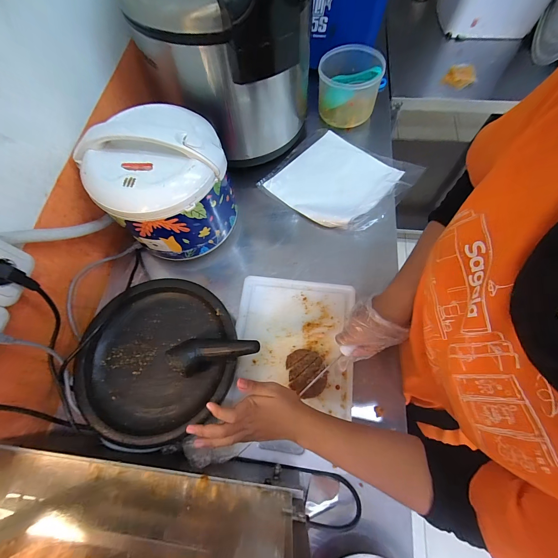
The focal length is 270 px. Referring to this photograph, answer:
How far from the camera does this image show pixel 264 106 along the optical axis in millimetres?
609

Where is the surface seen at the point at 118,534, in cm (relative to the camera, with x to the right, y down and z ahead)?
(-16.2, 25.8, 27.4)

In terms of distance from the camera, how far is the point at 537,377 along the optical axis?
225 millimetres

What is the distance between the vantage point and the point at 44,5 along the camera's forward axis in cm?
44.5

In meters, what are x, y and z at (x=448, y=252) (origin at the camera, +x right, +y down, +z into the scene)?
(0.187, -0.029, 0.300)

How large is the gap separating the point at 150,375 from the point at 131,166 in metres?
0.376

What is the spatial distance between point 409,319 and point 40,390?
646 millimetres

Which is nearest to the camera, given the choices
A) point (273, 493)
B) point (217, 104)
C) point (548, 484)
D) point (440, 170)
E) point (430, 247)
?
point (548, 484)

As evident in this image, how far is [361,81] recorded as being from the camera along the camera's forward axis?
25.53 inches

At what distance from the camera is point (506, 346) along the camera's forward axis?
251mm

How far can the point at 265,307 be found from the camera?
0.582 m

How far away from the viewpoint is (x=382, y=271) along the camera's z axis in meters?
0.600

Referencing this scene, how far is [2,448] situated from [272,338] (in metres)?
0.437

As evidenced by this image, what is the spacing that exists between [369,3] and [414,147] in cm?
87.5

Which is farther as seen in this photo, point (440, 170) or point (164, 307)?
point (440, 170)

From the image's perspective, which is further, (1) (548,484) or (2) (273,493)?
(2) (273,493)

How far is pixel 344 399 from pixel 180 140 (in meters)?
0.540

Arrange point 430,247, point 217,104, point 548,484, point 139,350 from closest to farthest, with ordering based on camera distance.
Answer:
point 548,484 < point 430,247 < point 139,350 < point 217,104

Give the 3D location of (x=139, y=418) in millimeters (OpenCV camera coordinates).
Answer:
(-247, 246, 479)

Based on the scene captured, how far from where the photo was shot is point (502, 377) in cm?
25.0

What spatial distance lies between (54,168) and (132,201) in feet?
0.548

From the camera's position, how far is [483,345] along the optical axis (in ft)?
0.860

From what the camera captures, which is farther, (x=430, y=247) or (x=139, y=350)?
(x=139, y=350)
